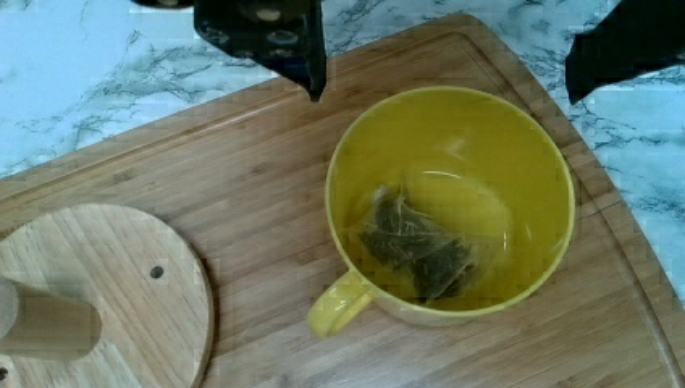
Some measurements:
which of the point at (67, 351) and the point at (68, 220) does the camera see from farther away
the point at (68, 220)
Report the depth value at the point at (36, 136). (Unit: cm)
roughly 36.1 cm
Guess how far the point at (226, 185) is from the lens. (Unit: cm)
roughly 31.5 cm
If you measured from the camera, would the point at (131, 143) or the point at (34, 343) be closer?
the point at (34, 343)
